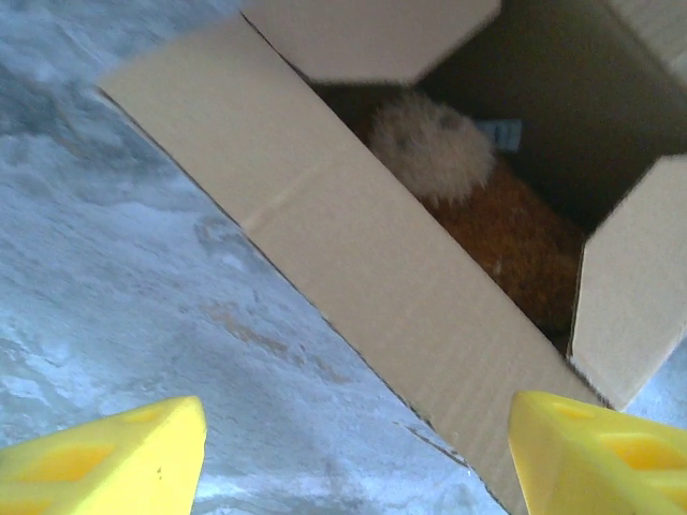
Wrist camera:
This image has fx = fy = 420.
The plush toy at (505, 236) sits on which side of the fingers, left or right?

right

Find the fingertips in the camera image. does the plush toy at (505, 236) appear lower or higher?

higher

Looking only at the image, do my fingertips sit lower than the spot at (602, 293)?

yes

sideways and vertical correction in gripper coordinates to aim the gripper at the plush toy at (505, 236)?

right by 9.1 cm, then down by 2.6 cm

